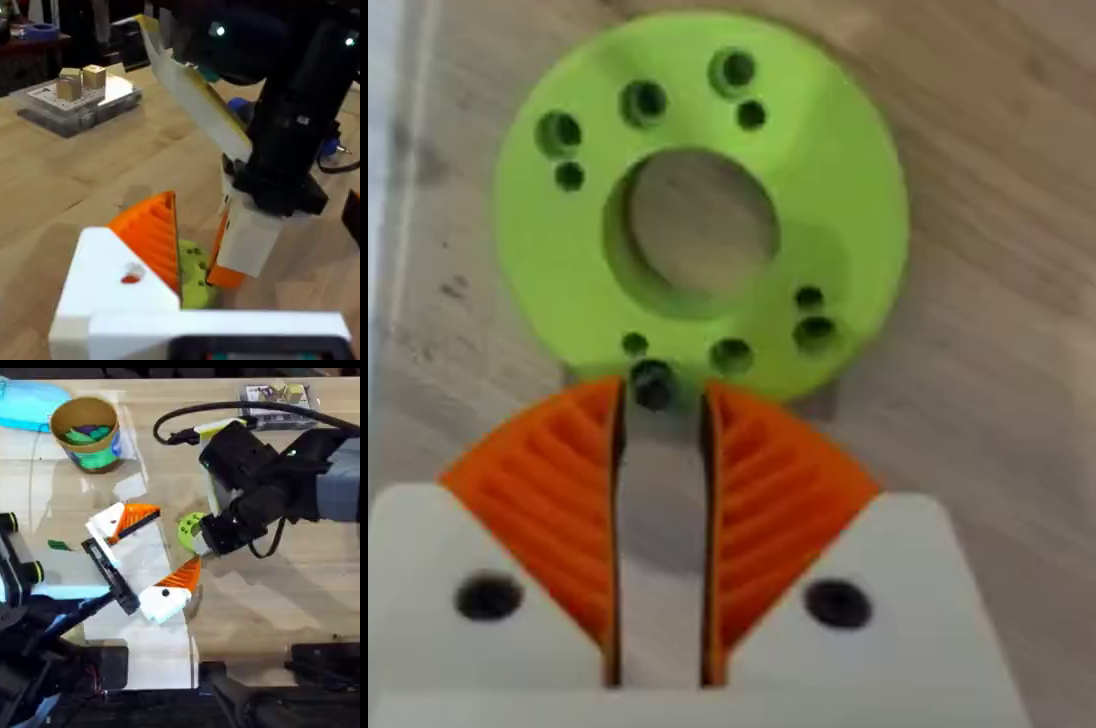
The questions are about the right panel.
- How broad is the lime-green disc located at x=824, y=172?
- ~3.5in.
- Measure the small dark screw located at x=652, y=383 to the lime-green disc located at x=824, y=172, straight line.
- ~2.3in.
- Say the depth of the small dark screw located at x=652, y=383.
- ~7.9in.
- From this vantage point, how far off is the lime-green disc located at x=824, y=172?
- ~7.3in.
